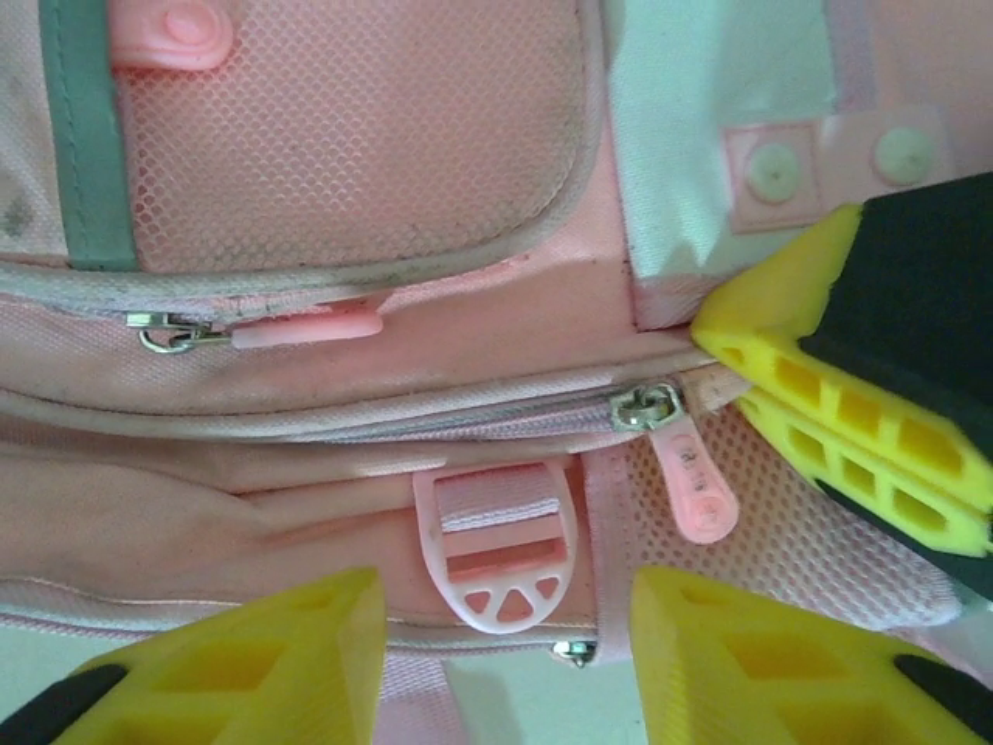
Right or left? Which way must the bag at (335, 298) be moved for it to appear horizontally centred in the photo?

Right

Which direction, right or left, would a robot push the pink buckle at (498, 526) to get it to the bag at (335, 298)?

Left

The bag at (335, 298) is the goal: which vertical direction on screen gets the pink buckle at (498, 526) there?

Up

